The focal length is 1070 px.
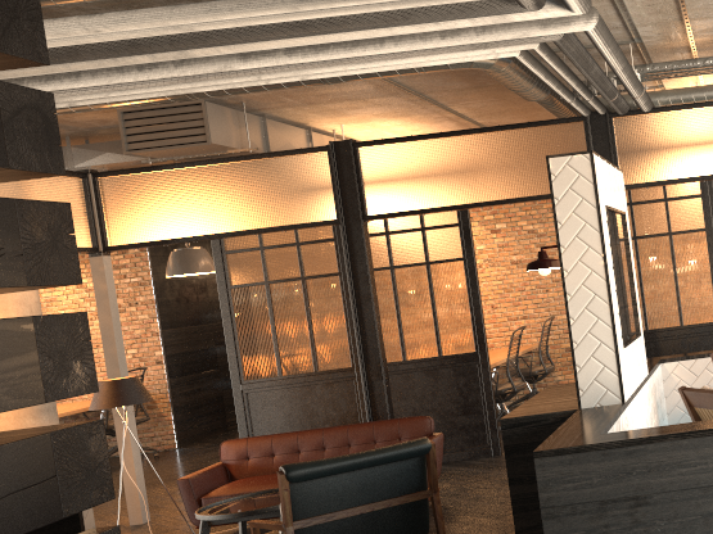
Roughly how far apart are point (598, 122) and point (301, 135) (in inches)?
112

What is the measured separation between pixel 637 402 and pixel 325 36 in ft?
8.05

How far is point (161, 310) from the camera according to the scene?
14911 millimetres

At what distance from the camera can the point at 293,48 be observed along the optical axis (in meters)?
5.75

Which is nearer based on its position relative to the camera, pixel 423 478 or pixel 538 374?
pixel 423 478

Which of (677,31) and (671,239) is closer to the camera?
(677,31)

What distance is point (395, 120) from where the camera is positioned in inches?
409

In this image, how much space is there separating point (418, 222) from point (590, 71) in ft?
12.0

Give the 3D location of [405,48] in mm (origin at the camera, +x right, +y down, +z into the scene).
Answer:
(230, -1073, 5605)

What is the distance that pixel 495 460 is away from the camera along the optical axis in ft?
31.1

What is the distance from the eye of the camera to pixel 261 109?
372 inches

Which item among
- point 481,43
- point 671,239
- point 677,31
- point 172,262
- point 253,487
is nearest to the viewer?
point 481,43

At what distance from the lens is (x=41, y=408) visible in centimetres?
897

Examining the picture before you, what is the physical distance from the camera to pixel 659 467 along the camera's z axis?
4.14 metres

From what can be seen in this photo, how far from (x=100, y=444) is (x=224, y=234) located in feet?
16.3

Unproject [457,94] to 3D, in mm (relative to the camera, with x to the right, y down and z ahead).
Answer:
(787, -1428, 9256)

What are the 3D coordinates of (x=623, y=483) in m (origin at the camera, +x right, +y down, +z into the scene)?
(0.99, 0.86, 4.19)

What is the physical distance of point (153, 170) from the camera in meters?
9.46

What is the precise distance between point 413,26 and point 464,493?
13.5 ft

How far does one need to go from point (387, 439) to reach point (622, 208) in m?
2.74

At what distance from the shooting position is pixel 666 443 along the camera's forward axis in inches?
163

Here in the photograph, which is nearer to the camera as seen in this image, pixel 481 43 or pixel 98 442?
pixel 98 442

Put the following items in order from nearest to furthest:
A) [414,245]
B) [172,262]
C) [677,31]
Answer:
[677,31] < [414,245] < [172,262]
